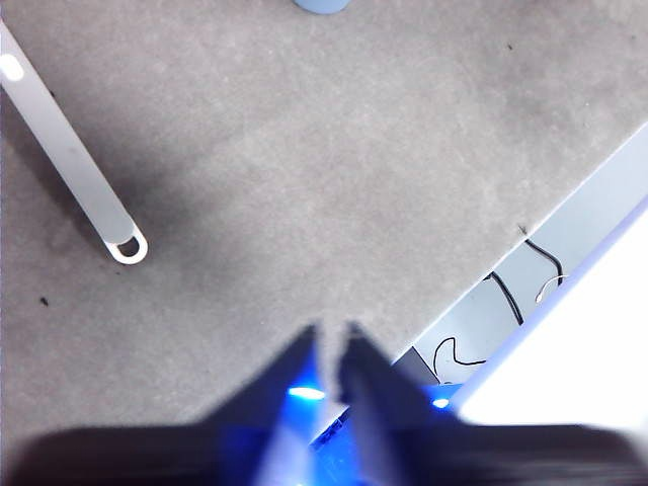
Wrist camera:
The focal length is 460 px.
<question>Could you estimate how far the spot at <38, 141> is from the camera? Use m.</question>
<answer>0.265 meters</answer>
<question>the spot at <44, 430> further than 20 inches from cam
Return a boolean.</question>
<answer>false</answer>
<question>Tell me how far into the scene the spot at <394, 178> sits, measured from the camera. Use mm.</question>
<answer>332 millimeters</answer>
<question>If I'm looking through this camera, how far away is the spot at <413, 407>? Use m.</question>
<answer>0.084 meters</answer>
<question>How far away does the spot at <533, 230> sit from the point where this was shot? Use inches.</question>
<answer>14.2 inches</answer>
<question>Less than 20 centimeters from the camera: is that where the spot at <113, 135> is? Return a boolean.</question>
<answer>false</answer>
